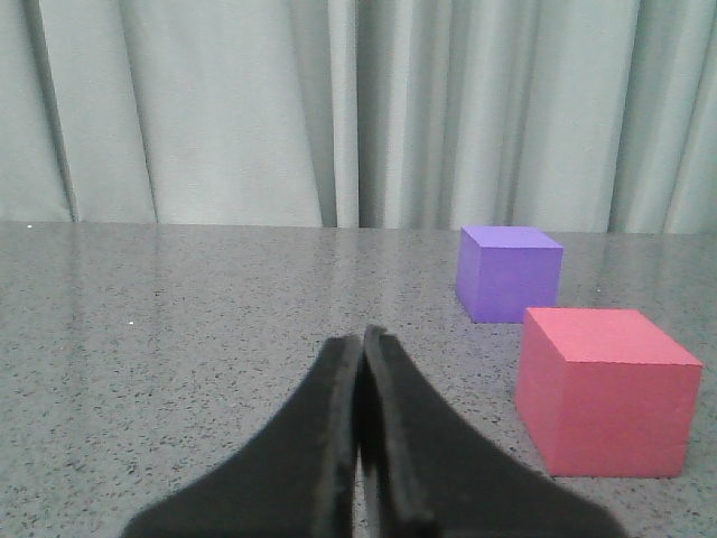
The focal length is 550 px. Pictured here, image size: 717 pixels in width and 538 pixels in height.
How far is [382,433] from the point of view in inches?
3.26

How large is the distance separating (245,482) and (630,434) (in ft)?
0.764

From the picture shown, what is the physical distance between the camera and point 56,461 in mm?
254

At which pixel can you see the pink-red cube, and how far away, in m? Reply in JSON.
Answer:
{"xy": [606, 391], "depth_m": 0.241}

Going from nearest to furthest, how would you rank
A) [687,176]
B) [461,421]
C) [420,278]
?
[461,421] < [420,278] < [687,176]

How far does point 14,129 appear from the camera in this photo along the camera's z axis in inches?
24.40

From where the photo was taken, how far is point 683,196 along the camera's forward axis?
67.0 cm

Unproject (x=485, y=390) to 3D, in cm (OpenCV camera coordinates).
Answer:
(7.4, 8.5, 32.1)

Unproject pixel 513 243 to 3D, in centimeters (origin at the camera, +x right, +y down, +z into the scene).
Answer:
(11.4, 0.0, 40.6)

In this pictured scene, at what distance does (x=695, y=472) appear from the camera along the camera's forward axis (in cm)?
25.7

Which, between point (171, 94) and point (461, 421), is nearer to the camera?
point (461, 421)

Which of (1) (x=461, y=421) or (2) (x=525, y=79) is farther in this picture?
(2) (x=525, y=79)

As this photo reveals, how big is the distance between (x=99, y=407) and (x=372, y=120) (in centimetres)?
45.6

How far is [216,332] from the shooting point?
15.12 inches

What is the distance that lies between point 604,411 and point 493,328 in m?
0.159

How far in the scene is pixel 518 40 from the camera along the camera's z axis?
632 mm

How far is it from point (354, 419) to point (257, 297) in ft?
1.178

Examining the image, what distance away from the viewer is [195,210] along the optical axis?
2.173ft

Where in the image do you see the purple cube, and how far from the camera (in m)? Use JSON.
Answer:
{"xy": [509, 271], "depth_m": 0.401}
